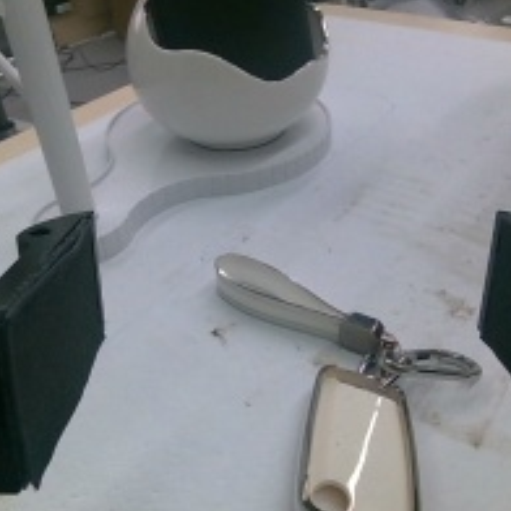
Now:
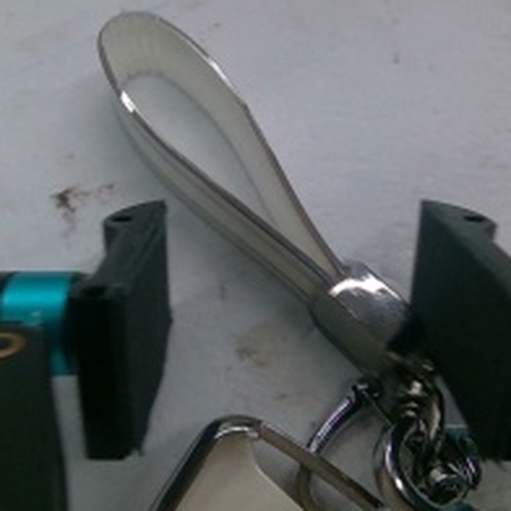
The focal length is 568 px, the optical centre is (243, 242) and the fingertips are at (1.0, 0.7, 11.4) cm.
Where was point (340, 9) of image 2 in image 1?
[297, 237]
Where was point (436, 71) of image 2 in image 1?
[348, 251]
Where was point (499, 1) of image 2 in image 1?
[362, 218]
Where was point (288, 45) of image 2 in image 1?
[281, 256]
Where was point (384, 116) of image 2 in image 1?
[333, 271]
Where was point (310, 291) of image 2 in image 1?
[337, 331]
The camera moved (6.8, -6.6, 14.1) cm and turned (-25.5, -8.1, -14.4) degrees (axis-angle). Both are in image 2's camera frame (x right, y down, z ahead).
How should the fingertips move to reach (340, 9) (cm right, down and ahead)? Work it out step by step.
In image 1: (297, 237)
Lens distortion: small
Without the rotation = (297, 237) rotated by (25.5, 8.1, 14.4) degrees = (425, -9)
Parallax in x = 425 − 340 = 85 px
Pixels from centre = 425 − 243 = 182 px
Depth = (focal length × move right − pixels from centre × move ahead) / parallax = (568 × 6.8 − 182 × 14.1) / 85 = (3862.4 − 2566.2) / 85 = 1296.2 / 85 = 15.2 cm
Right of the camera = (x − centre x) × depth / focal length = (340 − 243) × 15.2 / 568 = 2.6 cm
Down from the camera = (y − centre y) × depth / focal length = (9 − 242) × 15.2 / 568 = -6.2 cm
Offset = (right, down, depth) − fingertips = (2.6, -6.2, 15.2) − (1.0, 0.7, 11.4) = (1.6, -6.9, 3.8) cm
Would closing now pinch that exact spot? no
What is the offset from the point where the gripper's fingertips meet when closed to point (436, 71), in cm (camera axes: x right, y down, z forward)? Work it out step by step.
In image 1: (348, 251)
Lens distortion: small
Without the rotation = (348, 251) rotated by (25.5, 8.1, 14.4) degrees = (476, 22)
Parallax in y = 22 − 71 = -49 px
Pixels from centre = 22 − 242 = -220 px
Depth = (focal length × move down − pixels from centre × move ahead) / parallax = (568 × (-6.6) − (-220) × 14.1) / (-49) = (-3748.8 − (-3102)) / (-49) = -646.8 / (-49) = 13.2 cm
Right of the camera = (x − centre x) × depth / focal length = (436 − 243) × 13.2 / 568 = 4.5 cm
Down from the camera = (y − centre y) × depth / focal length = (71 − 242) × 13.2 / 568 = -4.0 cm
Offset = (right, down, depth) − fingertips = (4.5, -4.0, 13.2) − (1.0, 0.7, 11.4) = (3.5, -4.7, 1.8) cm
Would closing now pinch that exact spot? no
